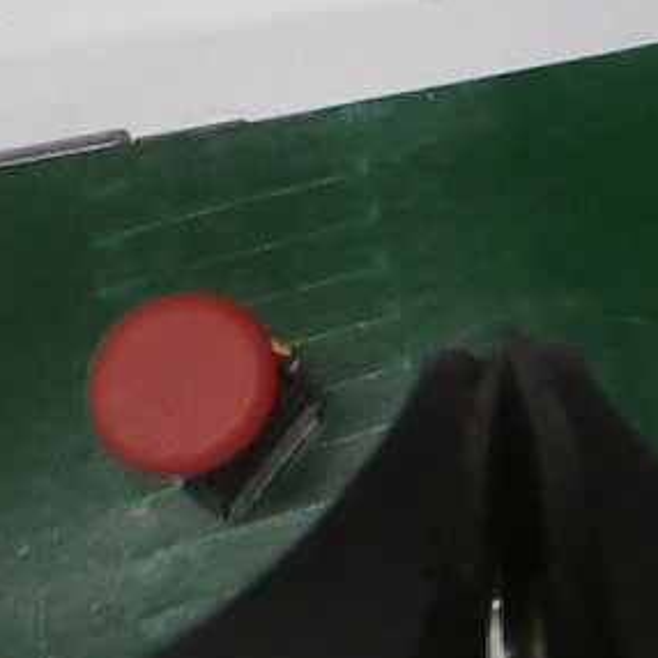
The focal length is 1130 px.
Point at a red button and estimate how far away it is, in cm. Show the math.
Pixel: (182, 373)
Edge pixels: (88, 384), (277, 384)
Size in pixels = 277 - 88 = 189 px
Actual size ≈ 4.0 cm
Depth = focal length * actual size / size in pixels = 1130 * 4.0 / 189 = 23.9 cm
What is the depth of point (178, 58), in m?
0.418
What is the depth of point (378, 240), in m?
0.325
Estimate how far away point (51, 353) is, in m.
0.309
